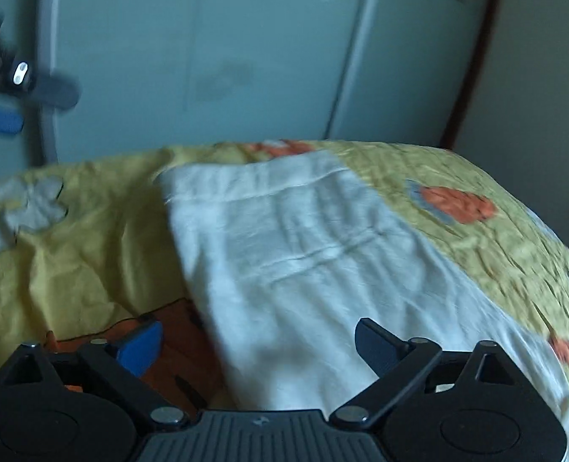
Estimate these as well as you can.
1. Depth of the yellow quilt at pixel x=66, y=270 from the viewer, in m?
0.171 m
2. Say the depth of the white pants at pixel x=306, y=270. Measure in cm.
21.8 cm
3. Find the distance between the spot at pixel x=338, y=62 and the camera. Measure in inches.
31.3 in
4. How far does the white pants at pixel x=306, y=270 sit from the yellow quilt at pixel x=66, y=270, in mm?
165 mm
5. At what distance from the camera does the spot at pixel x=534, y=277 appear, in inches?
13.3 in
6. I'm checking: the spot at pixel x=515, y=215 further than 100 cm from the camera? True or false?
false
